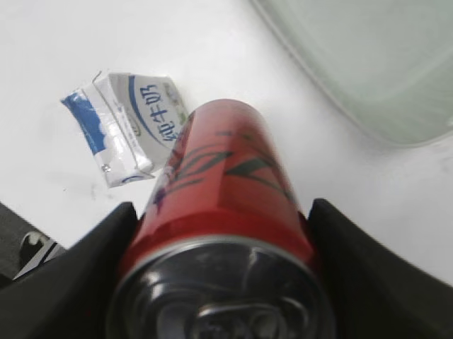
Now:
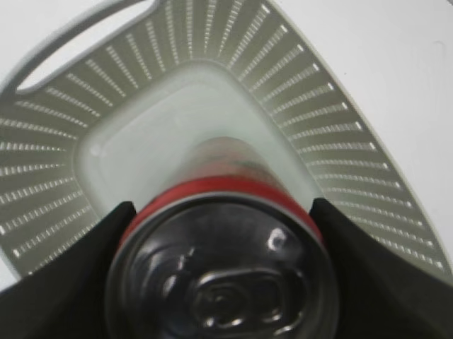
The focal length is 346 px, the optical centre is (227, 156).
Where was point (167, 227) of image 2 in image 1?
moved
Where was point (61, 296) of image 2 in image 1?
on the gripper
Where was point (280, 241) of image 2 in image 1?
moved
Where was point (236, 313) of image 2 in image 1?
moved
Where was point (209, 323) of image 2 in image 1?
out of view
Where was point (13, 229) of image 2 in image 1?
out of view
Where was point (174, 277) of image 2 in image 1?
moved
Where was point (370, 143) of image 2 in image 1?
out of view
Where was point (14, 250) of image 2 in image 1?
out of view
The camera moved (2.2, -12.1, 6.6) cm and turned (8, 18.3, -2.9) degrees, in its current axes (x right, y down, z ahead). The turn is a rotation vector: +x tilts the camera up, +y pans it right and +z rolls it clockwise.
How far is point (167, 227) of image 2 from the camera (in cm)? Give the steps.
In image 1: it moved, so can't triangulate
Estimated depth ≈ 8.2 cm
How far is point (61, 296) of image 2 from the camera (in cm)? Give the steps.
In image 1: it moves with the camera, so can't triangulate
Estimated depth ≈ 6.9 cm
